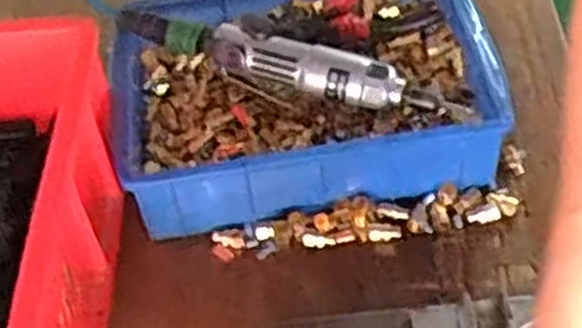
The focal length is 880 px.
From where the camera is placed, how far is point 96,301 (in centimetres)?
63.4

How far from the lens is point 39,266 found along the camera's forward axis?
1.769 ft

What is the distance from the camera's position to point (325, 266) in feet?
2.177

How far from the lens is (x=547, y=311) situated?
0.395 m

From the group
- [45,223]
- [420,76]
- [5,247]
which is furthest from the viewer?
[420,76]

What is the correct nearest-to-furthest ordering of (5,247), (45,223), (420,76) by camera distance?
(45,223) → (5,247) → (420,76)

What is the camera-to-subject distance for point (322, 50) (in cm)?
66.3

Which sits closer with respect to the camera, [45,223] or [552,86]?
[45,223]

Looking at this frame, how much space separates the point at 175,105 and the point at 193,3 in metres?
0.094

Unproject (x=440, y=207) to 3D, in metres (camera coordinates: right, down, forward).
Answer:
(0.114, 0.033, 0.676)

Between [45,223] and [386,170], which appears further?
[386,170]

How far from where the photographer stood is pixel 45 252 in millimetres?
547

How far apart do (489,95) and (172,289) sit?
0.277 meters

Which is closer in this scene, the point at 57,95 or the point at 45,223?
the point at 45,223

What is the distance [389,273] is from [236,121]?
17.0cm

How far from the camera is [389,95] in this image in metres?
0.657

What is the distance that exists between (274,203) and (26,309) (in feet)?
0.683

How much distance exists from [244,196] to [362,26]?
0.571 ft

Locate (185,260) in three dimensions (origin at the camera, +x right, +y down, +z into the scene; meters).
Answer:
(-0.080, 0.072, 0.677)

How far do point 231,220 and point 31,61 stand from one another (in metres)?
0.191

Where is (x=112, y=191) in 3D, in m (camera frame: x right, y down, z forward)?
(-0.141, 0.021, 0.704)

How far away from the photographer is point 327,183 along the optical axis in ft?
2.141

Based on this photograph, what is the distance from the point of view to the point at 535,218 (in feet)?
2.227
